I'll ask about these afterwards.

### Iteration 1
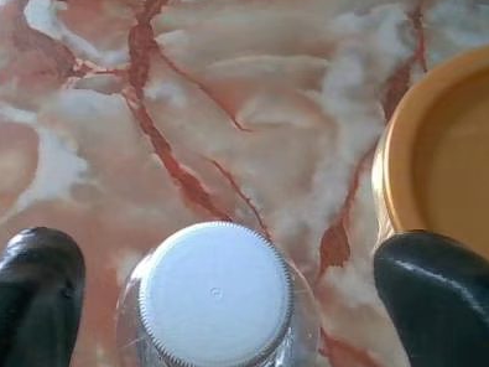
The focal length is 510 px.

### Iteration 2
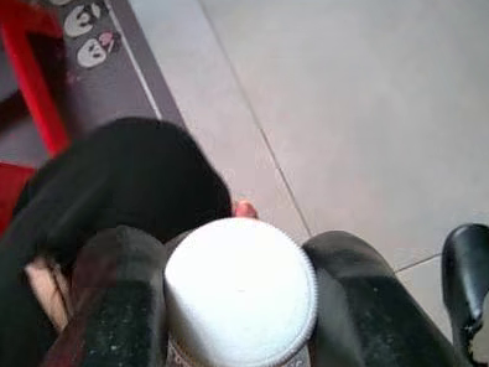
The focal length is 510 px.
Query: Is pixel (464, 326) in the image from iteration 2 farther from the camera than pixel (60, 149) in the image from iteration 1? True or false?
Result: true
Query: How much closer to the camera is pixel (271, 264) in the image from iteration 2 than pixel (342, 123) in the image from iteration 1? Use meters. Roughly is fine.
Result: 0.19
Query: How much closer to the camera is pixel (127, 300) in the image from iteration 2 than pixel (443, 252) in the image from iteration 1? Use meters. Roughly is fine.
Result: 0.02
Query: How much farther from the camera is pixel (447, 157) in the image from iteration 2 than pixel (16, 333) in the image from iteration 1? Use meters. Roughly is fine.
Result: 0.59
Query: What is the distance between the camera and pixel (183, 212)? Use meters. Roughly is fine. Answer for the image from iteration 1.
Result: 0.25
